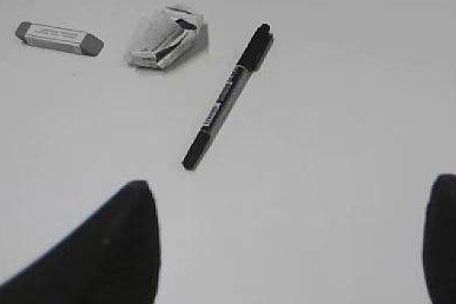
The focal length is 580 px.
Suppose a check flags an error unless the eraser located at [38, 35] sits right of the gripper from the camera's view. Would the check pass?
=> no
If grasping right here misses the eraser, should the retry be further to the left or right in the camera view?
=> left
